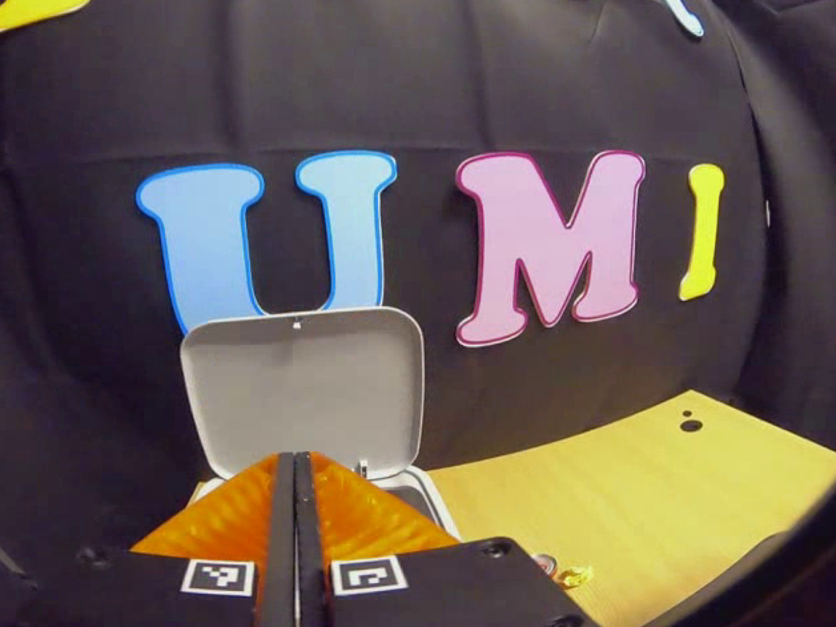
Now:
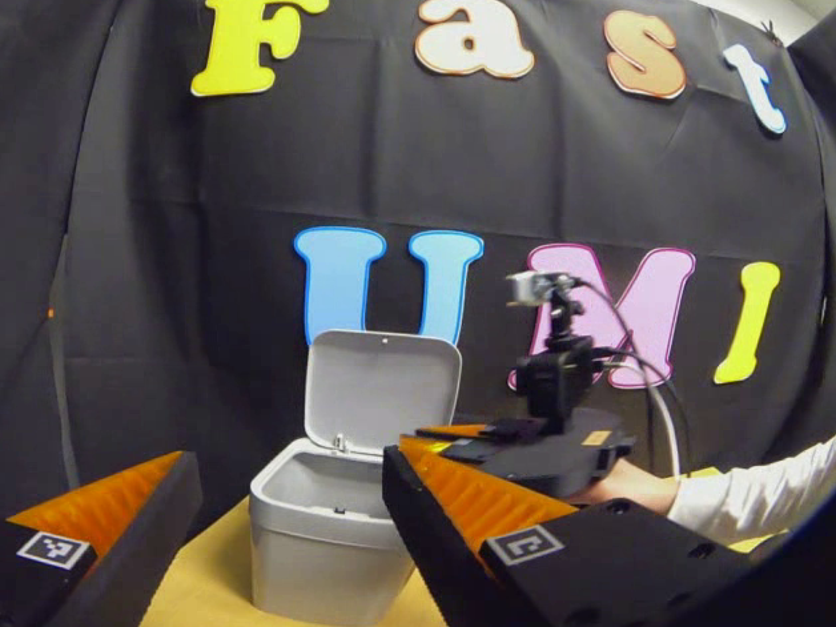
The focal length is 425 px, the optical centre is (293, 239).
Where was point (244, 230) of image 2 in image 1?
[68, 194]
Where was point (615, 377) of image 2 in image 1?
[580, 309]
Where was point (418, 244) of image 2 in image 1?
[308, 174]
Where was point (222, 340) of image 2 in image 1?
[77, 344]
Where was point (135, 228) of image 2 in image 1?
out of view
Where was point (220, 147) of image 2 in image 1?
[24, 88]
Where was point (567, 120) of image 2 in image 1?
[477, 10]
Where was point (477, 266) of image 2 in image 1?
[392, 194]
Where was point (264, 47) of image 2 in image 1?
out of view
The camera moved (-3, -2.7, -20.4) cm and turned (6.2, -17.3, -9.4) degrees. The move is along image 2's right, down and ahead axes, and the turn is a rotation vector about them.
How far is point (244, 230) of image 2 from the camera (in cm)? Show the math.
In image 1: (68, 194)
Lens distortion: too large to triangulate
Estimated depth: about 78.6 cm
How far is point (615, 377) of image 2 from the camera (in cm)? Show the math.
In image 1: (580, 309)
Lens distortion: too large to triangulate
Estimated depth: about 58.5 cm
